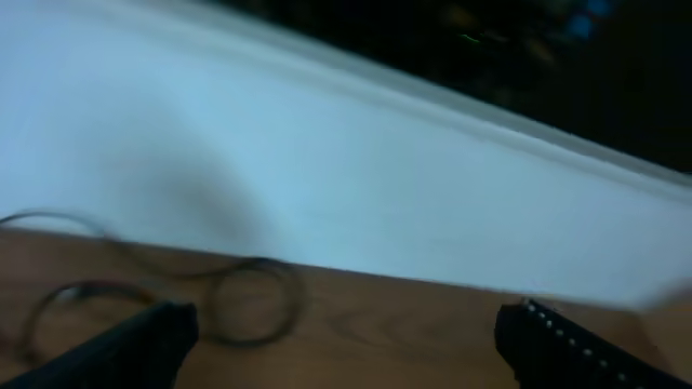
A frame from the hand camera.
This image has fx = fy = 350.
From where the picture was taken, the white wall at x=324, y=161 is about 46.5 cm away.
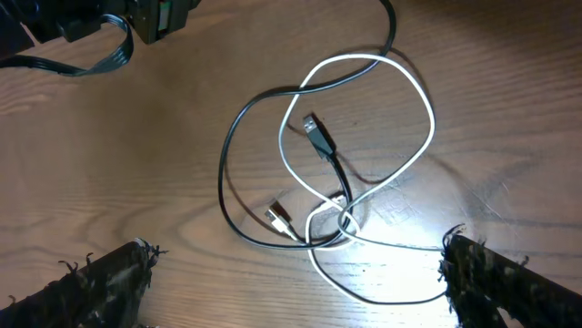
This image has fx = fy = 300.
From where the picture was taken, point x=228, y=140 is about 31.3 cm away.
